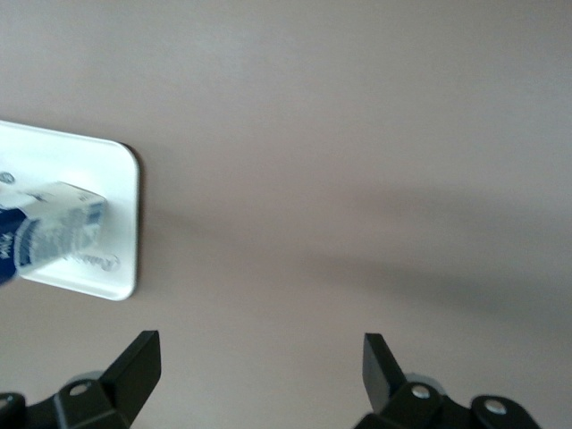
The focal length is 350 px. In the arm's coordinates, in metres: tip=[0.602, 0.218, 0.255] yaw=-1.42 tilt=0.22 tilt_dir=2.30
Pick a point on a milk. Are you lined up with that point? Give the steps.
Milk: at (54, 228)
Spot straight below the gripper: (316, 216)
Error right in the picture ≈ -0.289 m
Error up in the picture ≈ -0.005 m
Picture right, in the arm's axes = (cos(yaw), sin(yaw)) = (cos(-1.42), sin(-1.42)) = (0.150, -0.989)
Picture up, in the arm's axes = (-sin(yaw), cos(yaw)) = (0.989, 0.150)
Move = error right × picture right + error up × picture up = -0.289 × (0.150, -0.989) + (-0.005) × (0.989, 0.150) = (-0.048, 0.285) m
Target = tip + move = (0.602, 0.218) + (-0.048, 0.285) = (0.554, 0.503) m
Distance to move = √((-0.048)² + 0.285²) = 0.289 m
Lined up (within 0.02 m)? 0.289 ≥ 0.02, so no
